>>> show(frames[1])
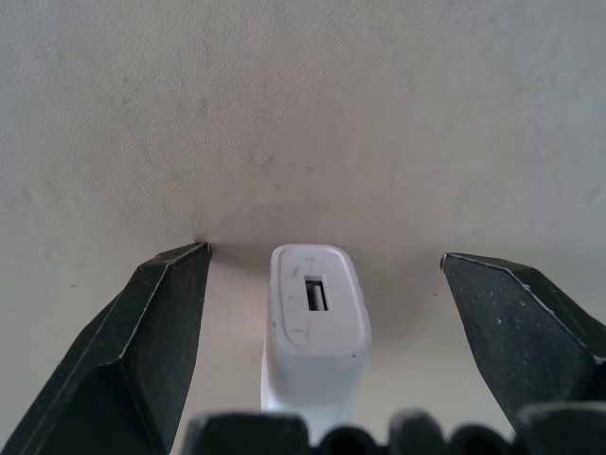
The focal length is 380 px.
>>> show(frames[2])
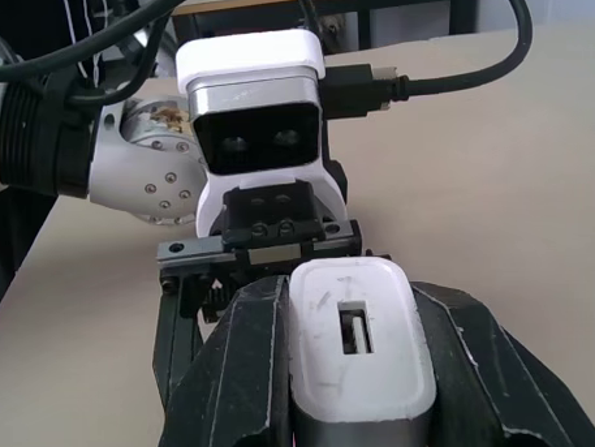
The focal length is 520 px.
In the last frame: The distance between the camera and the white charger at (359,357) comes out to 3.1 in.
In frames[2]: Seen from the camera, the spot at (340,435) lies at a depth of 2.9 in.
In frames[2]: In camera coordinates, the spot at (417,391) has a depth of 2.9 in.
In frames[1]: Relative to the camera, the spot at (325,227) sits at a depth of 4.2 in.
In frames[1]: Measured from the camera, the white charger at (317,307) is 3.5 in away.
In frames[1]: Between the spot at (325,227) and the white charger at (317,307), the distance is 1.0 in.
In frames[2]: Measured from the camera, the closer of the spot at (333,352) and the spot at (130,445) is the spot at (333,352).
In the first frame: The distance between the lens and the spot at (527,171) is 4.1 in.
